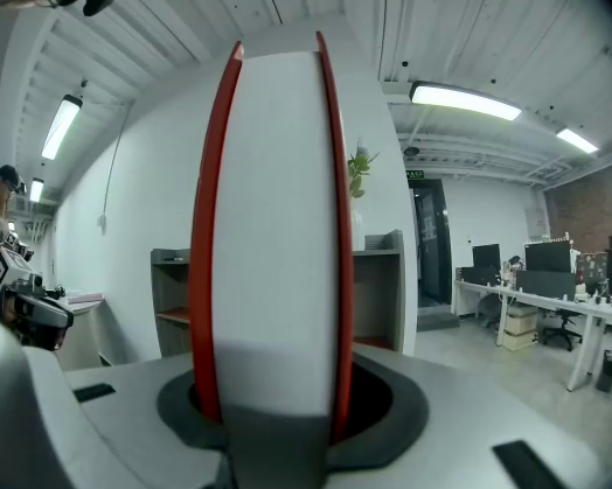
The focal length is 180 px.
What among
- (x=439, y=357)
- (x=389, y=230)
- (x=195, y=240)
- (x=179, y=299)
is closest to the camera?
(x=195, y=240)

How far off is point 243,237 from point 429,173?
374.4 centimetres

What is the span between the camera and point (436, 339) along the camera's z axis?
2141 mm

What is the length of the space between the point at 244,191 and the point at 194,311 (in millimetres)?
47

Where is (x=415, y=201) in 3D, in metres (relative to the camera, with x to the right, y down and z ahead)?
(2.190, -0.865, 3.231)

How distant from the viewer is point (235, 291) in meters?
0.057

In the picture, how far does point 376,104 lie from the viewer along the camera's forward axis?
0.580 metres

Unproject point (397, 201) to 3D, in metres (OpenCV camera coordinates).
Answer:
(0.300, -0.141, 0.541)

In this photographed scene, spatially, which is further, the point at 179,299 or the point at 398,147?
the point at 179,299

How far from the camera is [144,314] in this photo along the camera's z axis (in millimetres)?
728

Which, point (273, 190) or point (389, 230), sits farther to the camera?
point (389, 230)

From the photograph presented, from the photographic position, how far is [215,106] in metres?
0.063

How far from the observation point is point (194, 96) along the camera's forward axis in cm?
79.8

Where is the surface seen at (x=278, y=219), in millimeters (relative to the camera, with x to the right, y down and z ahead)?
(-10, -9, 64)

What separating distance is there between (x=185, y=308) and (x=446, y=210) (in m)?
4.007

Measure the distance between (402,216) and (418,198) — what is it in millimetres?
3393

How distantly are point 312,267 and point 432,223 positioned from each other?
152.89 inches

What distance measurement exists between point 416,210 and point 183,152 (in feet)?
12.310

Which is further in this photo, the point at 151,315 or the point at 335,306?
the point at 151,315

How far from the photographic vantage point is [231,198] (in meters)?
0.062

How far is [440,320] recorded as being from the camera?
2457 millimetres

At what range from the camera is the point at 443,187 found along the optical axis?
290.9 centimetres

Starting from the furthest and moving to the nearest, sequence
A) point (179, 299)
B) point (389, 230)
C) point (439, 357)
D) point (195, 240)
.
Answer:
1. point (439, 357)
2. point (179, 299)
3. point (389, 230)
4. point (195, 240)
